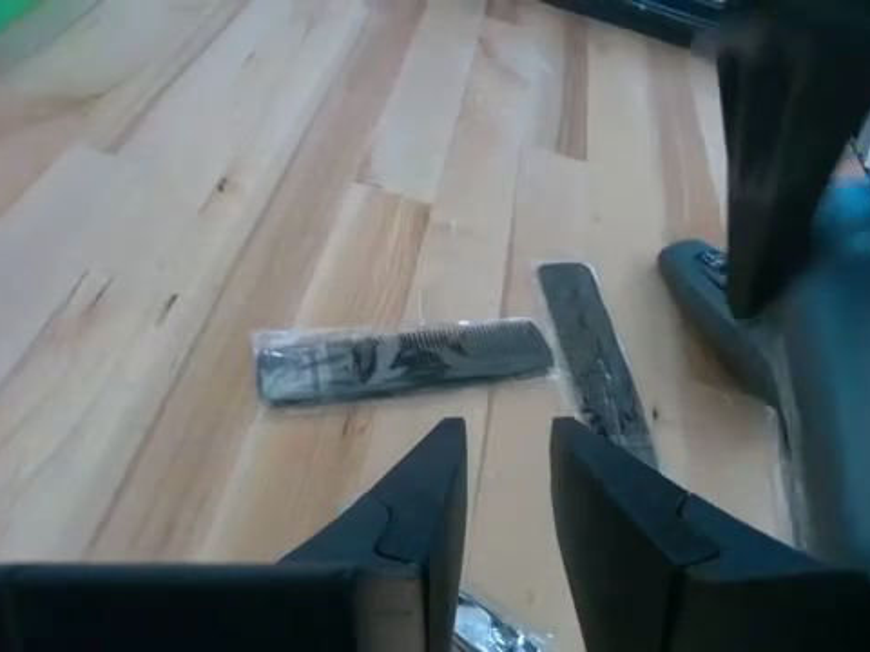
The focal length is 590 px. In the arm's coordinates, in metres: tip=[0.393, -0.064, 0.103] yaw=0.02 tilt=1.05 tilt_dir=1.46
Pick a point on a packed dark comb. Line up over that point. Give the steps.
Packed dark comb: at (405, 357)
Going straight down, the gripper lands at: (419, 602)
Gap right in the image ~ -0.012 m
Gap up in the image ~ 0.097 m
Image right, in the arm's axes = (cos(yaw), sin(yaw)) = (cos(0.02), sin(0.02)) = (1.000, 0.020)
Image up, in the arm's axes = (-sin(yaw), cos(yaw)) = (-0.020, 1.000)
Move = gap right * image right + gap up * image up = -0.012 * (1.000, 0.020) + 0.097 * (-0.020, 1.000) = (-0.014, 0.097) m
Target = tip + move = (0.393, -0.064) + (-0.014, 0.097) = (0.379, 0.033) m
Length of the move = sqrt((-0.014)**2 + 0.097**2) = 0.098 m
Lined up before moving (within 0.02 m)? 0.098 >= 0.02, so no
